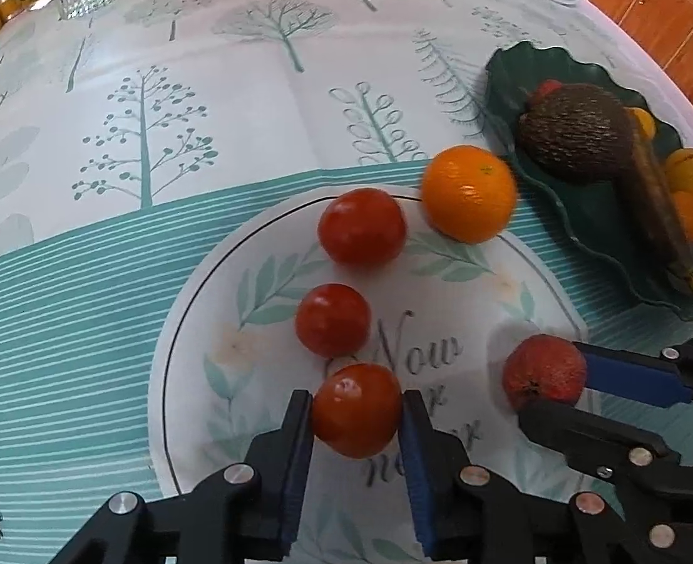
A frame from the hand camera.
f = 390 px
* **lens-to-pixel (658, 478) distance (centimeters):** 7
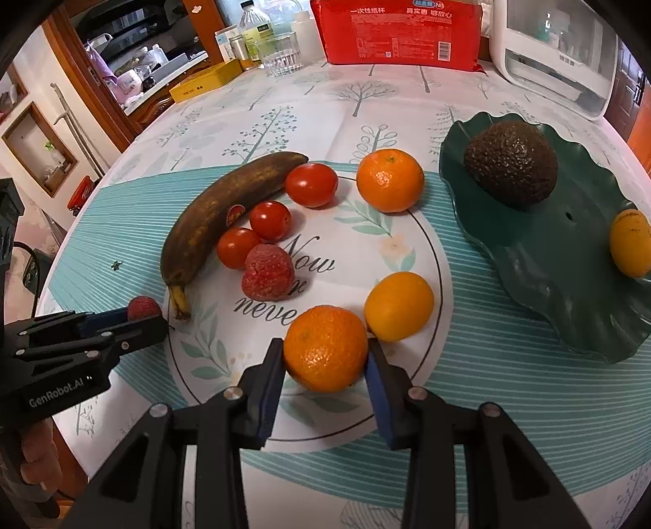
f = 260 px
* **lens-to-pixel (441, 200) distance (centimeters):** 17
